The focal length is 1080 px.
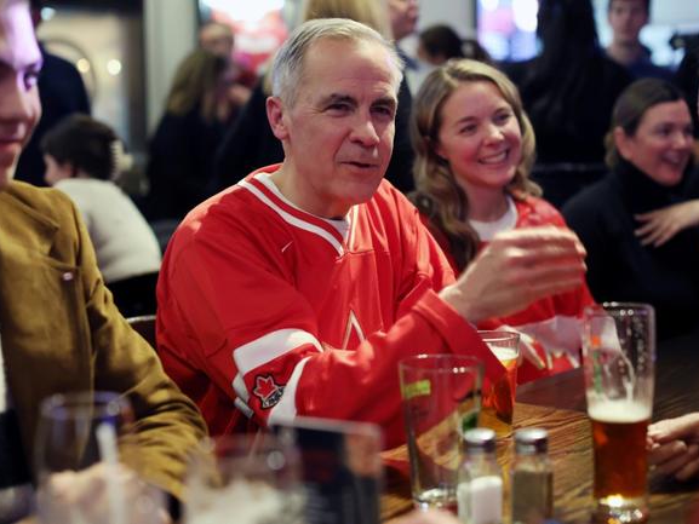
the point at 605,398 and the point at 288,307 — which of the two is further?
the point at 288,307

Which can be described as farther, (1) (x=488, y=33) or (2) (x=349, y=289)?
(1) (x=488, y=33)

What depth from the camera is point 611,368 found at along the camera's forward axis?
132cm

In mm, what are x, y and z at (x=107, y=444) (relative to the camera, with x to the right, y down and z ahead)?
(-209, 158, 937)

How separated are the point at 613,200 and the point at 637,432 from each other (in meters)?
2.20

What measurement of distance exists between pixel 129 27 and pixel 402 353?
18.8 feet

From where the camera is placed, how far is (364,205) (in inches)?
84.7

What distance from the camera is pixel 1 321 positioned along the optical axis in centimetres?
147

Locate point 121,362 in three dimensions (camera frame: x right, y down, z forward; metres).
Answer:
(-0.33, 0.15, 1.60)

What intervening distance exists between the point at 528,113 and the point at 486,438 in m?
3.24

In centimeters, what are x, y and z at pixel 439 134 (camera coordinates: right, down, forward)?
(25, -35, 300)

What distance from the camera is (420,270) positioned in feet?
7.03

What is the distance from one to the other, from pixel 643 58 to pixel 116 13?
3.42 meters

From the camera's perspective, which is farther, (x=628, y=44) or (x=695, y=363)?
(x=628, y=44)

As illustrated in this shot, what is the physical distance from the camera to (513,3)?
7046 millimetres

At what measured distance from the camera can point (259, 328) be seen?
5.64 feet

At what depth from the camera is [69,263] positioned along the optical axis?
1601 millimetres

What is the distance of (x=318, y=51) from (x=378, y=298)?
0.47 m

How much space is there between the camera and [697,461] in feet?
4.87

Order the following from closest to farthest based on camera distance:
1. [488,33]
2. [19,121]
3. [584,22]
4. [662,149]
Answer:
[19,121]
[662,149]
[584,22]
[488,33]

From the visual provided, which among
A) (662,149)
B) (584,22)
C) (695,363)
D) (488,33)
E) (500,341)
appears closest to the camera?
(500,341)

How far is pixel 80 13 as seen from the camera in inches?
262

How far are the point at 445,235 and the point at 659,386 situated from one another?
867 mm
